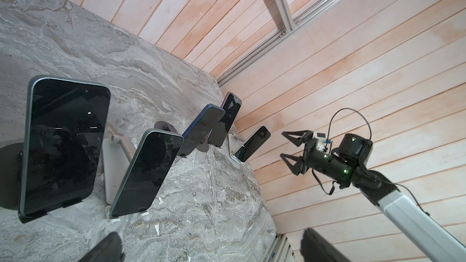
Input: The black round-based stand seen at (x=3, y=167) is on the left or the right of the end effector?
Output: left
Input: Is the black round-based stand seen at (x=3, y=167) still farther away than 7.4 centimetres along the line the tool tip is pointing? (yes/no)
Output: yes
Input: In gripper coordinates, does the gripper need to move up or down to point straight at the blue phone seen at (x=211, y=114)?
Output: down
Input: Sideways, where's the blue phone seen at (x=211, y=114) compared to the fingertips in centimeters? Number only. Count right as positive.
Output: +0.6
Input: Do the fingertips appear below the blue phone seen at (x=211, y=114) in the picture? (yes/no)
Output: yes
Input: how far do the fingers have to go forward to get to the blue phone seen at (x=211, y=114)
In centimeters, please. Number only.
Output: 30.2
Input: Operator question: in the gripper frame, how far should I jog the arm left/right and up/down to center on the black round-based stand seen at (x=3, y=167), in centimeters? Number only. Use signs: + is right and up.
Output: (-24.5, -4.1)
